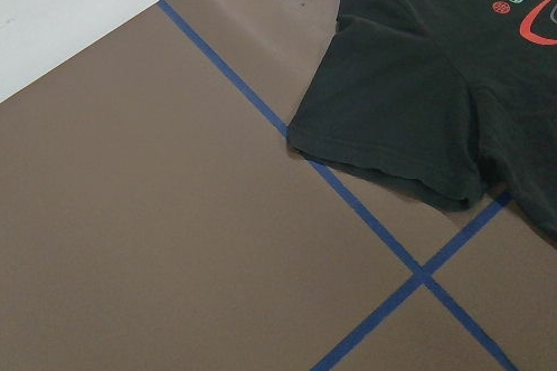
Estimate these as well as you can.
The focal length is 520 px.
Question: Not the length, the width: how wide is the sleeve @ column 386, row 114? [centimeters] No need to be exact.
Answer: The breadth of the sleeve @ column 386, row 114 is about 16 centimeters.

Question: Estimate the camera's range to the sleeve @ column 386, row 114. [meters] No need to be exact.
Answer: The camera is separated from the sleeve @ column 386, row 114 by 0.52 meters.

